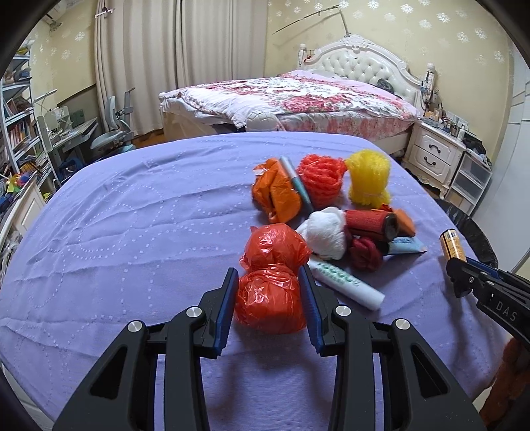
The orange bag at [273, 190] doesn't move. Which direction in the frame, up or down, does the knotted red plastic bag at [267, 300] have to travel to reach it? up
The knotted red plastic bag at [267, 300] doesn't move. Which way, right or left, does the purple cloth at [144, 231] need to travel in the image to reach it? right
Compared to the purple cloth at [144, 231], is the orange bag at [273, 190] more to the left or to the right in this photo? right
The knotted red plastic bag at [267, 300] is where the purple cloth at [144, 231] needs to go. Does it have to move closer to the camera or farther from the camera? closer
